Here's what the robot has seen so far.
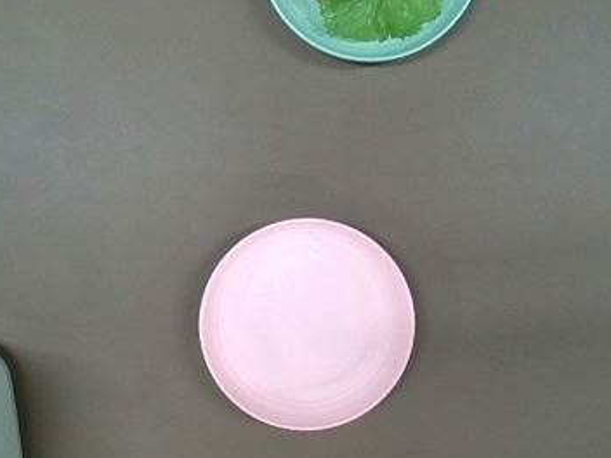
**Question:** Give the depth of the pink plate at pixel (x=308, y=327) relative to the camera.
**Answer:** 0.643 metres.

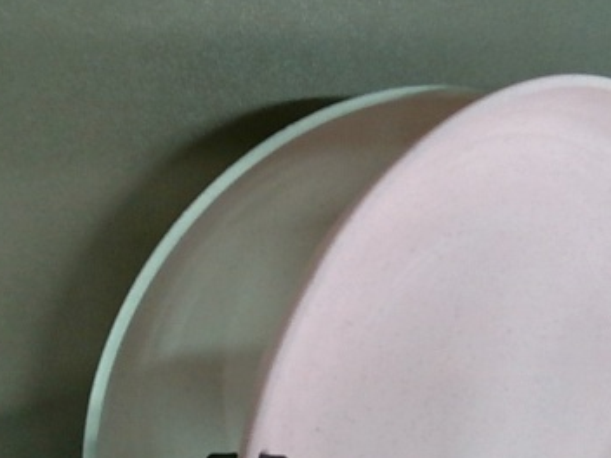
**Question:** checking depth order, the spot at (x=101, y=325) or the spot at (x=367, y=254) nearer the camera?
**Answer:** The spot at (x=367, y=254).

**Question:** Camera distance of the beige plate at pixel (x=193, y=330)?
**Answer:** 0.190 metres.

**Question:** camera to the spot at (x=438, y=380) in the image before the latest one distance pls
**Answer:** 0.655 metres.

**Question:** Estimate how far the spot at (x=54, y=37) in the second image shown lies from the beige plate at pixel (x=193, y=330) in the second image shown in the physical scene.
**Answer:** 0.085 metres.

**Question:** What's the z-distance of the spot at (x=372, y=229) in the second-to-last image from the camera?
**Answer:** 0.643 metres.

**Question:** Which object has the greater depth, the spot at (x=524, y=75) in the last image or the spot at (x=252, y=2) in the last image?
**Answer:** The spot at (x=524, y=75) in the last image.

